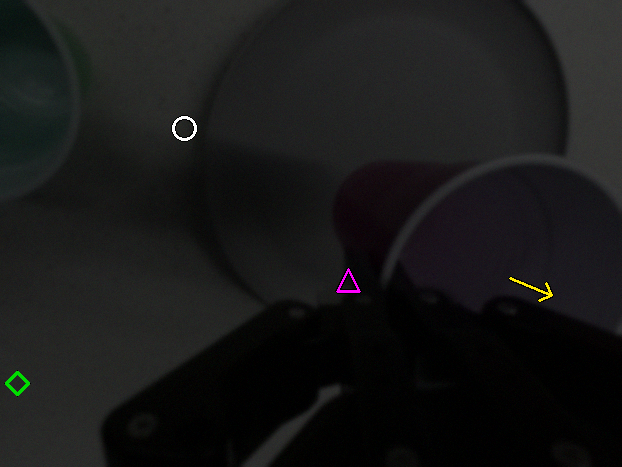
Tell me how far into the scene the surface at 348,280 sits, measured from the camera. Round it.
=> approx. 15 cm
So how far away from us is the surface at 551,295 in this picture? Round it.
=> approx. 20 cm
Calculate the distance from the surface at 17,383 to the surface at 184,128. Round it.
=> approx. 23 cm
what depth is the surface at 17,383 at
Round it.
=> approx. 34 cm
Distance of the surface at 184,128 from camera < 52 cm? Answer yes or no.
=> yes
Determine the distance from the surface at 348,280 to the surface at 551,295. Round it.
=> approx. 10 cm
